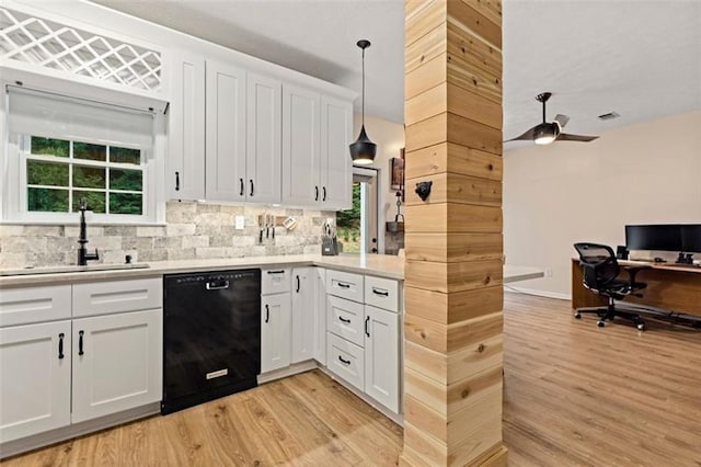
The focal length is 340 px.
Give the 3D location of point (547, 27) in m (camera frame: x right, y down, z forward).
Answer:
(1.56, -1.62, 2.66)

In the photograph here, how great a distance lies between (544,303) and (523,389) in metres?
3.61

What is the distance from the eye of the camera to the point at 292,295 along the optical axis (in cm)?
270

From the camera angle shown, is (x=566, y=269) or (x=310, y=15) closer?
(x=310, y=15)

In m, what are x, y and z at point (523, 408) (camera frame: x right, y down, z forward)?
(1.15, 1.17, 2.24)

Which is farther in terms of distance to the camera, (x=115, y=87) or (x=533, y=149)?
(x=533, y=149)

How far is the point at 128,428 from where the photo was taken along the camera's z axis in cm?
202

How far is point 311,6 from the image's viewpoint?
7.82 ft

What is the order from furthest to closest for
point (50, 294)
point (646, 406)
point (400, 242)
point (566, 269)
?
point (566, 269), point (400, 242), point (646, 406), point (50, 294)

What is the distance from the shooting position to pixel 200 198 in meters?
2.68

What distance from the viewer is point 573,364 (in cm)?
297

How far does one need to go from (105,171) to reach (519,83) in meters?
4.06

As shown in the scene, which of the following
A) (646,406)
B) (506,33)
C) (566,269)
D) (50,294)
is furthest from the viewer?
(566,269)

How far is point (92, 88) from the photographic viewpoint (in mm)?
2246

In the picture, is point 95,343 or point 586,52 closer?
point 95,343

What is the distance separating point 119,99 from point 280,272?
5.58 ft

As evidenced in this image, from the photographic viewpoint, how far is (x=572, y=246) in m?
5.68

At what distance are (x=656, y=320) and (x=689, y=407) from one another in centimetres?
283

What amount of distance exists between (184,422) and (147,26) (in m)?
2.67

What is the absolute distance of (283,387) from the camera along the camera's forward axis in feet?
8.34

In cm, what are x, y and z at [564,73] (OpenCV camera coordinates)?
(218, -162, 343)

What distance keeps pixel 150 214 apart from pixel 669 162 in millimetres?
6404

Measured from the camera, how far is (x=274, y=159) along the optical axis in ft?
9.86
